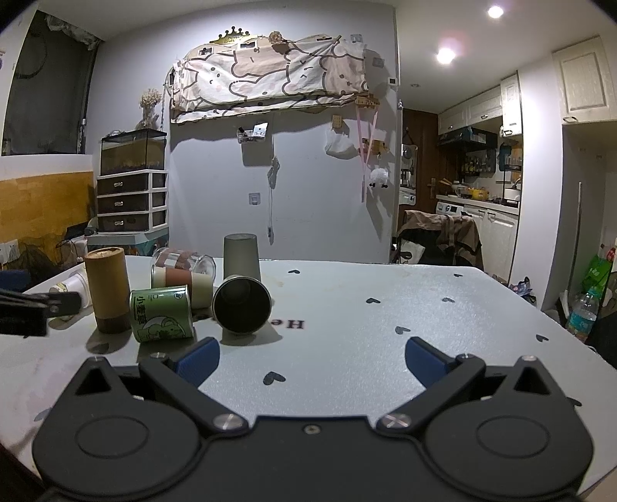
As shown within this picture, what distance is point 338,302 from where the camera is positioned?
522mm

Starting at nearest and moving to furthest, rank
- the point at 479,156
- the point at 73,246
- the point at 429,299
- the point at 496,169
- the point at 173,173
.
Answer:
1. the point at 429,299
2. the point at 73,246
3. the point at 173,173
4. the point at 496,169
5. the point at 479,156

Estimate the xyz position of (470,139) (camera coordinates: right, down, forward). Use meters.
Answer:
(1.609, -1.326, 2.447)

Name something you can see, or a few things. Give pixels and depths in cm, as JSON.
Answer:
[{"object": "table", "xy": [385, 308], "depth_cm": 50.3}]

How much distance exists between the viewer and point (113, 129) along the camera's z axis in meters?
1.183

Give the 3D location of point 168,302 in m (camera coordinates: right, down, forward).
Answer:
(-0.191, 0.045, 0.339)

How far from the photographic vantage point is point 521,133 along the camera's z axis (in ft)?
4.933

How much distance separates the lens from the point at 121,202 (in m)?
1.100

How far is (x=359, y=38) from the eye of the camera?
107.3 cm

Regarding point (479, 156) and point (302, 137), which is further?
point (479, 156)

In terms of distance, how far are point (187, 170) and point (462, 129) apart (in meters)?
2.682

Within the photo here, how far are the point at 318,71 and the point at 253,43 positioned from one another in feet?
1.230

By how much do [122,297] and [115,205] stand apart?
3.412ft

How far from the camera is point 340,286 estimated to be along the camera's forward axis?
1.985 feet

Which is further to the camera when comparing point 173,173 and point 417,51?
point 417,51

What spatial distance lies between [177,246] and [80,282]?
3.448 ft

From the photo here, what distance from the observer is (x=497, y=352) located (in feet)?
1.135

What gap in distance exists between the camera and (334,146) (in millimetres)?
1249
